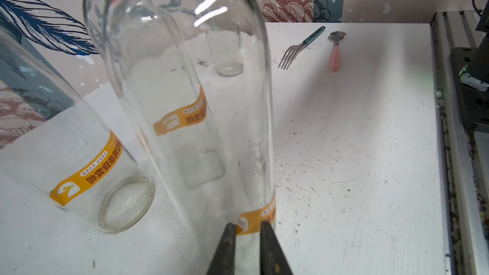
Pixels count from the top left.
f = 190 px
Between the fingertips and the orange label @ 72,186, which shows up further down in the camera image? The fingertips are further down in the camera image.
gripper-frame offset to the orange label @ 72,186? Move the gripper 148 mm to the left, 30 mm down and 59 mm forward.
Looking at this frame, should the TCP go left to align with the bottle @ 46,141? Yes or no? yes
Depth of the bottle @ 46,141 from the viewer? I'd say 142 mm.
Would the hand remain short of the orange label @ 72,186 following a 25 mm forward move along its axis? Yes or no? yes
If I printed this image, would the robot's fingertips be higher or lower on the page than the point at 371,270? The robot's fingertips are higher in the image.
